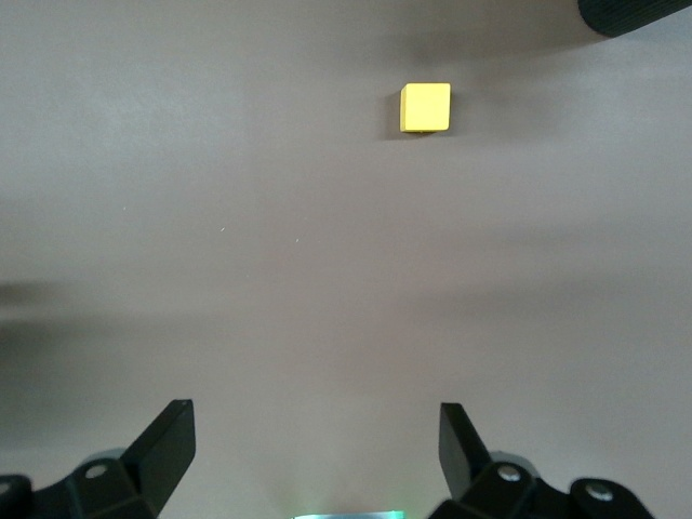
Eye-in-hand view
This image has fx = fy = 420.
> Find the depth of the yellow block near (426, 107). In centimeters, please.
47.0 cm
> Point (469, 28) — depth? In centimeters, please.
49.5 cm
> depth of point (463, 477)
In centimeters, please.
12.3 cm
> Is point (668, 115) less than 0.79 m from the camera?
yep
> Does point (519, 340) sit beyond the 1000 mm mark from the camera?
nope
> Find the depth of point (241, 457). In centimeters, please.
63.5 cm
